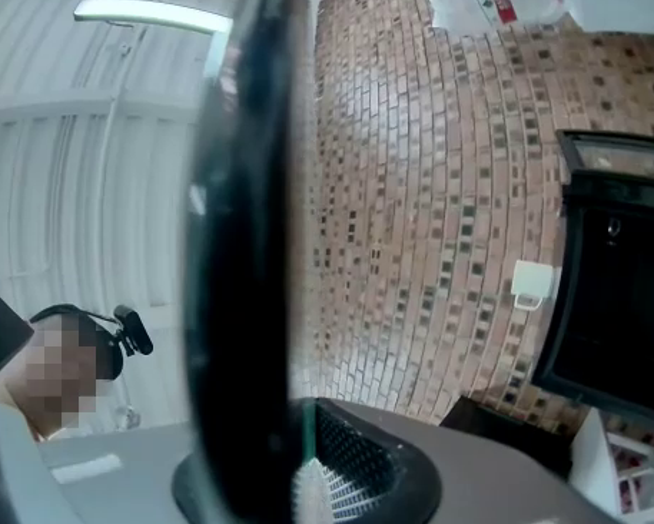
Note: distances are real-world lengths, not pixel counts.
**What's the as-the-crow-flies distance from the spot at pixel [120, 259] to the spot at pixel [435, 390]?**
approx 198.4 centimetres

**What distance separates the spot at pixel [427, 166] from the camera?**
Around 88.0 centimetres.

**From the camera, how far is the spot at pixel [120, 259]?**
It's roughly 111.5 centimetres from the lens.

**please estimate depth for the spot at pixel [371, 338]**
About 107.1 centimetres.

